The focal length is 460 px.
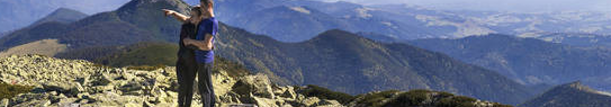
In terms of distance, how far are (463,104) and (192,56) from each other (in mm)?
33887

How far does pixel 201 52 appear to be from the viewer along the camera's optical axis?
15843 millimetres

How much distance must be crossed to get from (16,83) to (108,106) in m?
27.9

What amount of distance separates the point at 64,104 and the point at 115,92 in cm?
348

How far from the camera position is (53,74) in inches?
1858

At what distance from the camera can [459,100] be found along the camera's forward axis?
44962 millimetres

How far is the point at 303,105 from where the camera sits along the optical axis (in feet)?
116

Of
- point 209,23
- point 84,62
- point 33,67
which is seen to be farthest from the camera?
point 84,62

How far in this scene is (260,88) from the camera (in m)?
34.3

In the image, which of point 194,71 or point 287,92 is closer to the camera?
point 194,71

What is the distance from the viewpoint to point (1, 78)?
44041mm

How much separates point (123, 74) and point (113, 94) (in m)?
11.1

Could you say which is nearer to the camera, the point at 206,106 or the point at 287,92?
the point at 206,106

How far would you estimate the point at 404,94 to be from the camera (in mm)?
48936

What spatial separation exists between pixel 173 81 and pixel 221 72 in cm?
1294

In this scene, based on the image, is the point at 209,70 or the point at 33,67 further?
the point at 33,67

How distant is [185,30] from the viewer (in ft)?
51.7

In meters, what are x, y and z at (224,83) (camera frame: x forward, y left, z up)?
(39.12, 6.82, -2.55)

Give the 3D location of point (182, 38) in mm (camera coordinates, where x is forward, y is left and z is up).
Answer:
(15877, 4205, 511)

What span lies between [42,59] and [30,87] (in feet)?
76.3

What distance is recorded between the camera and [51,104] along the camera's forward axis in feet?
77.2

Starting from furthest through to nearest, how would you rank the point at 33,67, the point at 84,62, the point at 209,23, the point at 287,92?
the point at 84,62 > the point at 33,67 > the point at 287,92 > the point at 209,23

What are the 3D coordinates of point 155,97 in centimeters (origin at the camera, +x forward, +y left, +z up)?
(2485, 800, -234)
